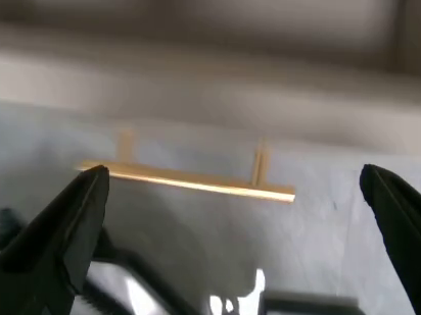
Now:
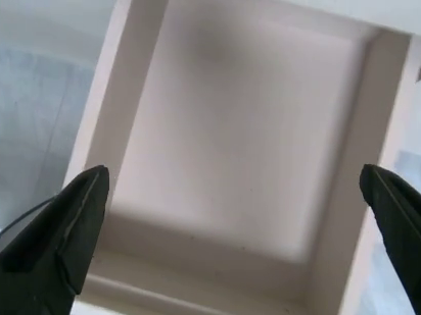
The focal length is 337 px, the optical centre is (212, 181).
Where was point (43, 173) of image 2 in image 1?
out of view
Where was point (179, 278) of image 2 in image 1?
out of view
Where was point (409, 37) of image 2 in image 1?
out of view
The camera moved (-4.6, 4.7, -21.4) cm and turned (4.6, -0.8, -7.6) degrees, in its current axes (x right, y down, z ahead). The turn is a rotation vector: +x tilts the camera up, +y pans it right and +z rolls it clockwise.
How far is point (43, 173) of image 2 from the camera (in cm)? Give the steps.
In image 1: out of view, so can't triangulate
Depth by eye ≈ 90.5 cm
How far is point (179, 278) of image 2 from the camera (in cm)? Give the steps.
In image 1: out of view, so can't triangulate
Depth by eye ≈ 45.8 cm
